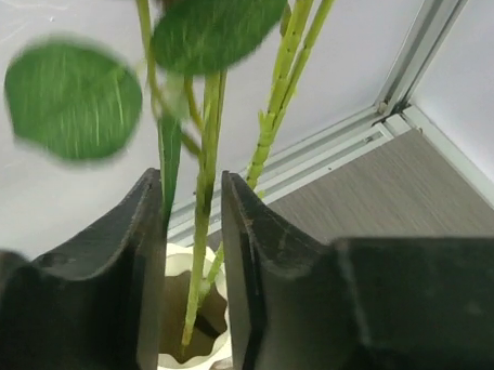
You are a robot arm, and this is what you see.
(1) How far sideways must you move the gripper to be aligned with the vase at column 205, row 366, in mm?
Solution: 4 millimetres right.
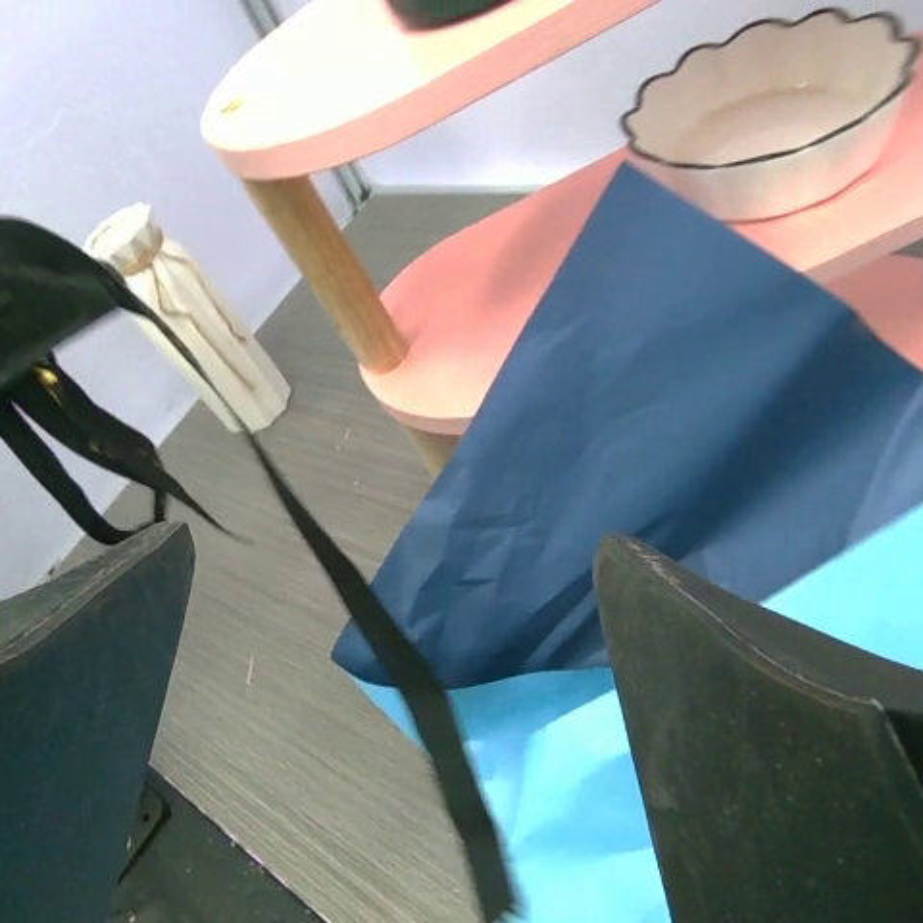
(2) How far sideways must you move the gripper to be aligned with the blue paper at column 920, row 595, in mm?
Solution: 187 millimetres right.
